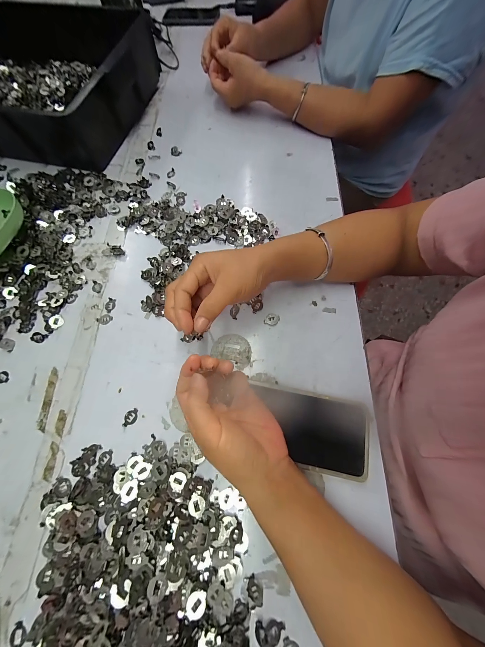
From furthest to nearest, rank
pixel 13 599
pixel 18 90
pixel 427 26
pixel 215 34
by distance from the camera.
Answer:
pixel 18 90, pixel 215 34, pixel 427 26, pixel 13 599

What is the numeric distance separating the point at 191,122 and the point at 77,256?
1.244 feet

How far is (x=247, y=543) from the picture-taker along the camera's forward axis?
23.9 cm

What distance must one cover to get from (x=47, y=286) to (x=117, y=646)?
42.3cm

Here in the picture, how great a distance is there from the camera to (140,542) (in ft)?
0.719

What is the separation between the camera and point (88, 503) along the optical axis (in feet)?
0.838

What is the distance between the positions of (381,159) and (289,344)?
1.854ft

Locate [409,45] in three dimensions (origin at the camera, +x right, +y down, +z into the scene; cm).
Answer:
(25.0, -41.6, 34.5)

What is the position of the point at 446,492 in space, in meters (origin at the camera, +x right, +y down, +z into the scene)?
(0.166, 0.137, 0.188)

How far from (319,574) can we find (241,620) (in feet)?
0.365

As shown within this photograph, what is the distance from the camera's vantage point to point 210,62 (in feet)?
1.519

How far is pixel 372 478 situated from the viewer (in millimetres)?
250

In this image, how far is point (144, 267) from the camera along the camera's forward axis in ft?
1.204

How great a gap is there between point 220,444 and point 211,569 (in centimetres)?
15.4

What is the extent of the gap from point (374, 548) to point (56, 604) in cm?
30.7

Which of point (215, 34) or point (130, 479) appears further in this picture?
point (215, 34)

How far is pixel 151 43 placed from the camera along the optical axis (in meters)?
0.505

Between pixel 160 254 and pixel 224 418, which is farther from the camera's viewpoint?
pixel 160 254

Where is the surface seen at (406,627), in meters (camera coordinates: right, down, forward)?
(0.116, 0.215, 0.163)

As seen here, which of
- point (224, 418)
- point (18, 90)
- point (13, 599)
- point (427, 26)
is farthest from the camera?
point (18, 90)

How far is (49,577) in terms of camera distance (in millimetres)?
232

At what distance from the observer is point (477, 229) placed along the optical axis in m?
0.227
